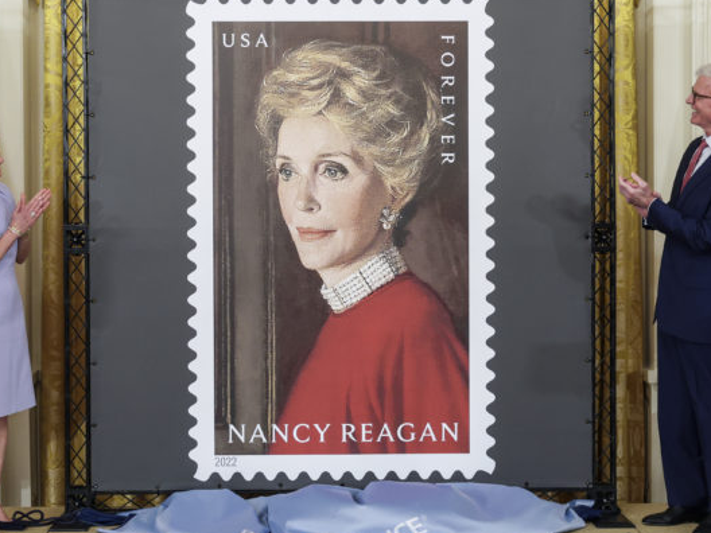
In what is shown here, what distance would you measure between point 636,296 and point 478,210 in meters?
1.07

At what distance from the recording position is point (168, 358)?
17.2 feet

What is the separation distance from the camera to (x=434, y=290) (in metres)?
5.26

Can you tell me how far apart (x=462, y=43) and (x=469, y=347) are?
1.31 meters

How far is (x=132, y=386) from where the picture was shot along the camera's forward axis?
5235 millimetres

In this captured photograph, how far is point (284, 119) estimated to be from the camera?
5225mm

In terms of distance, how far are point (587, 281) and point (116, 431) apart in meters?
2.12

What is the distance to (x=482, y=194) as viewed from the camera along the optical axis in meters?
5.24

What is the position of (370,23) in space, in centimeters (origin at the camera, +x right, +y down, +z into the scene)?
(7, -104, 523)

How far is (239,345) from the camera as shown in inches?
206

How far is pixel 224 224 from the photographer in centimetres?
523

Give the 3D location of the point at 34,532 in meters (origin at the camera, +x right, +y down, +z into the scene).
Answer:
(-1.34, 1.11, 5.12)

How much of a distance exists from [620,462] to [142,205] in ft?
8.50

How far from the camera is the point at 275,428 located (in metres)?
5.25

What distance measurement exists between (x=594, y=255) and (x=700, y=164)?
63cm

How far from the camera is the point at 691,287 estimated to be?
16.6 ft

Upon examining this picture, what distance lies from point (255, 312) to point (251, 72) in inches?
40.5

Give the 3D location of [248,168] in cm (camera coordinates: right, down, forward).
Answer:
(-46, -42, 523)
